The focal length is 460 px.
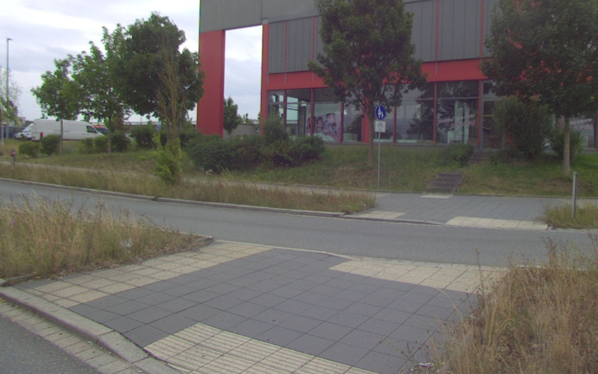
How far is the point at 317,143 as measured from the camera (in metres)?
22.8

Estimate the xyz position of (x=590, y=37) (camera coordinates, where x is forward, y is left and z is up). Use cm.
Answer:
(1405, -954, 473)

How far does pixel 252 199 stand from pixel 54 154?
26880mm

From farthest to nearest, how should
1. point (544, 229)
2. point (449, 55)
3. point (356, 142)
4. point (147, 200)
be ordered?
point (356, 142), point (449, 55), point (147, 200), point (544, 229)

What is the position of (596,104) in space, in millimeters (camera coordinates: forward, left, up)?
(14664, -10041, 2672)

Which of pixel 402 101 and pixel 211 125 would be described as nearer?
pixel 402 101

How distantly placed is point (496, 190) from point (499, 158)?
4950mm

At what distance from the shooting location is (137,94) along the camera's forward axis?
25.0 metres

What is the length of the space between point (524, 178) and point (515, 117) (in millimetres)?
3853

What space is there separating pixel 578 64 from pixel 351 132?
52.8ft

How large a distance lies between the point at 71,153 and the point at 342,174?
26.0 metres

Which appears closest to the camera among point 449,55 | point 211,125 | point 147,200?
point 147,200

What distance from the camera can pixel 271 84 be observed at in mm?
31167

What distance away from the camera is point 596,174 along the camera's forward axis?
55.0ft

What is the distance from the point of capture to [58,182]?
18.1m

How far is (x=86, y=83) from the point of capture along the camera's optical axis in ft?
90.5

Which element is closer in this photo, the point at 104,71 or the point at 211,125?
the point at 104,71

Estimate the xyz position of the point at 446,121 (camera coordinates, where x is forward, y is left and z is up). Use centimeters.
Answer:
(2443, -807, 347)

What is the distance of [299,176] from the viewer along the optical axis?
20.7m

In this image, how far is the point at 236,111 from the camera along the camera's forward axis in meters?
56.4

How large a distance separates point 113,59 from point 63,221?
21047 millimetres

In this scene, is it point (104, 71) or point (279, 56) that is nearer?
point (104, 71)

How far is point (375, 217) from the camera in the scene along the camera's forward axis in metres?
10.8
